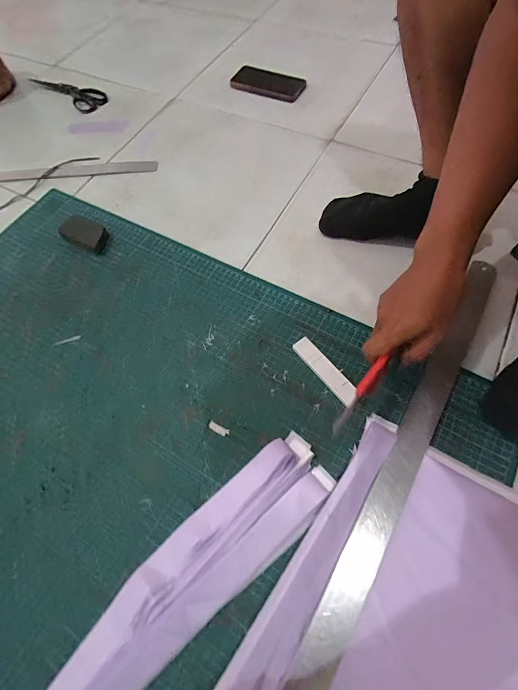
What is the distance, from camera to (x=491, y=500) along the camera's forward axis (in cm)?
37.3

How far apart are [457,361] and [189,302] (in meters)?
0.403

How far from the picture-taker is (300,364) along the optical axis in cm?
46.7

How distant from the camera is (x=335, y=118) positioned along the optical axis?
806mm

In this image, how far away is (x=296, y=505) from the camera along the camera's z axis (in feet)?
1.244

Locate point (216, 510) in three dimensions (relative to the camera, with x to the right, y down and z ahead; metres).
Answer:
(-0.050, 0.194, 0.383)

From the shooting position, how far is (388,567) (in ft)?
1.142

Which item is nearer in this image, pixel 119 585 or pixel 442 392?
pixel 119 585

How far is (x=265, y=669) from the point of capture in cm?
31.6

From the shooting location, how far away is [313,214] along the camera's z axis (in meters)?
0.595

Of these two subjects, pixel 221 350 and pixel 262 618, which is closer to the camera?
pixel 262 618

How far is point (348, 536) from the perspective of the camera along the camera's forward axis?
36.1 centimetres

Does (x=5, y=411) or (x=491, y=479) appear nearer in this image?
(x=491, y=479)

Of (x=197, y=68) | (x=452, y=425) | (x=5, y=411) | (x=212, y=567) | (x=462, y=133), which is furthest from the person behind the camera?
(x=197, y=68)

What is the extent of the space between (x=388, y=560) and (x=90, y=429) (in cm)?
39.8

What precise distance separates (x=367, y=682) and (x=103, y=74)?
1654 millimetres

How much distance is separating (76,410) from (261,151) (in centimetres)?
59.1

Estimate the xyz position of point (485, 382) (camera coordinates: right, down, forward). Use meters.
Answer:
(0.301, 0.050, 0.433)

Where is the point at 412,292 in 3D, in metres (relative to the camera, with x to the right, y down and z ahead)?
(0.164, -0.056, 0.348)

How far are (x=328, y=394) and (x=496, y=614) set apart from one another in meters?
0.271

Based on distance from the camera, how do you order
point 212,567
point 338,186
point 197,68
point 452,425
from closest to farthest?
point 212,567
point 452,425
point 338,186
point 197,68

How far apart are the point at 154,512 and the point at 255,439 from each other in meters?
0.148

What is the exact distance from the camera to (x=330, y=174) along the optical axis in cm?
63.6
